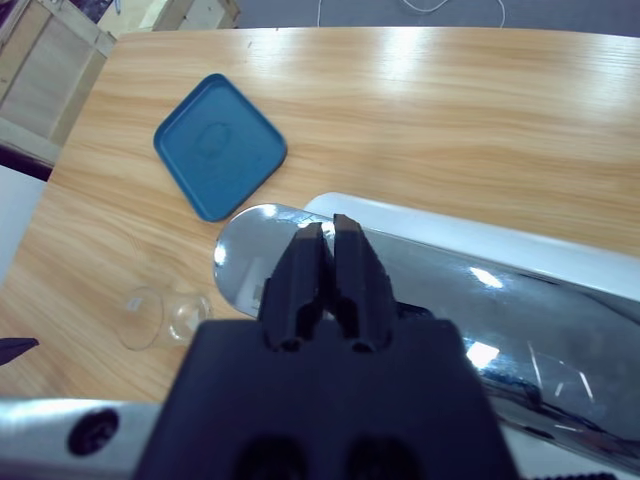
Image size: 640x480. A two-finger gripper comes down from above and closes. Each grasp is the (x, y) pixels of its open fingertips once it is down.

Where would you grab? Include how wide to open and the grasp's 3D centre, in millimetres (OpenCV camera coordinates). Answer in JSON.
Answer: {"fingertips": [[150, 332], [171, 351]], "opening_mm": 48, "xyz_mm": [-225, 119, 400]}

